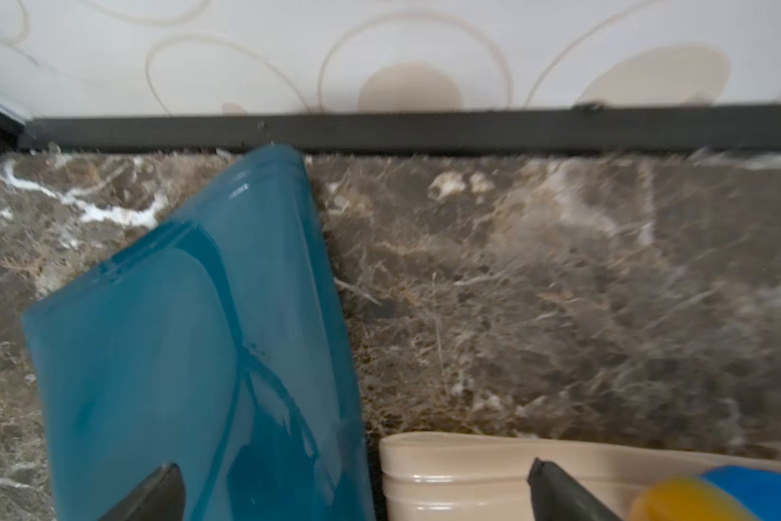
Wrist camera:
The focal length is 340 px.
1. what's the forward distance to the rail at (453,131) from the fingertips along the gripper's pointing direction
134 mm
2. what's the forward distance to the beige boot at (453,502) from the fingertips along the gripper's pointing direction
11 mm
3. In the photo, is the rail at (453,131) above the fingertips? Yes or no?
yes
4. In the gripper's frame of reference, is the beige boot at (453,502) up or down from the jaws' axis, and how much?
down by 26 mm
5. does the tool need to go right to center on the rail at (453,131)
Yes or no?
yes
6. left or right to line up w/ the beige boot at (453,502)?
right
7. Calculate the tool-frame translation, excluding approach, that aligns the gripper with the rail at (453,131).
right by 52 mm, then up by 75 mm
